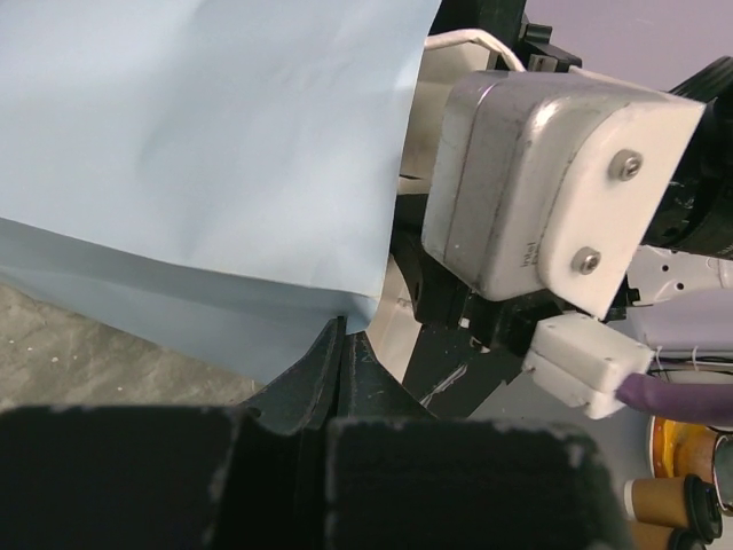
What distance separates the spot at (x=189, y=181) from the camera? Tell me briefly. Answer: Somewhere near 6.0 inches.
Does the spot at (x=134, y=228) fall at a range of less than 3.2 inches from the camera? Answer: No
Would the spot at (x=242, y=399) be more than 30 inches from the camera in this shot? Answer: No
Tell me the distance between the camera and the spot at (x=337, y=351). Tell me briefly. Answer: It's about 4.5 inches away.
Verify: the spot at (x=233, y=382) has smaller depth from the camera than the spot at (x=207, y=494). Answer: No
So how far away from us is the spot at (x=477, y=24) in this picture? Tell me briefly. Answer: 5.1 inches from the camera.
